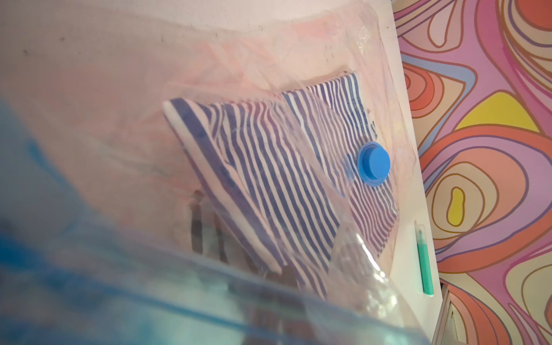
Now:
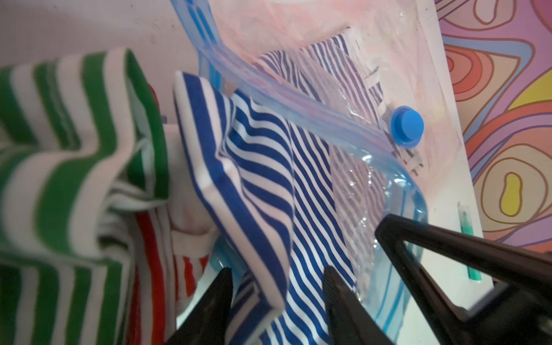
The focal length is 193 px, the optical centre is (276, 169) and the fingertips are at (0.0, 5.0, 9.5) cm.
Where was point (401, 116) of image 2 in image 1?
[369, 154]
